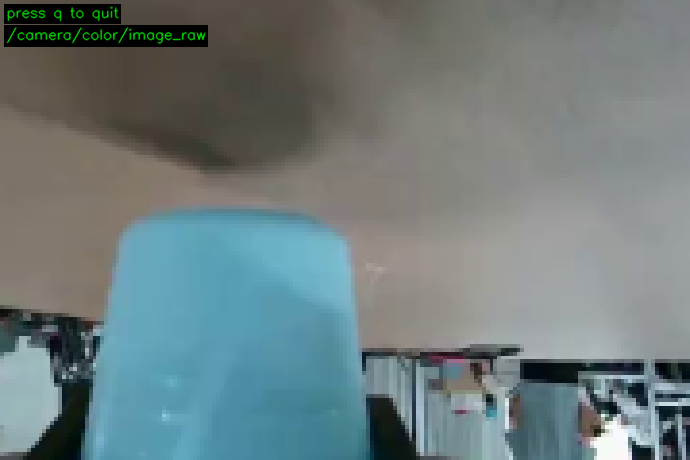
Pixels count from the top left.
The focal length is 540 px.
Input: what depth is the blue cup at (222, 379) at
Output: The blue cup at (222, 379) sits 10.3 centimeters from the camera.
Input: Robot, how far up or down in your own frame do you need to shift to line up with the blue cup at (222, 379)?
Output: Aligning the fingers with the blue cup at (222, 379), as seen in the wrist camera, takes a vertical move of 3.0 centimeters up.
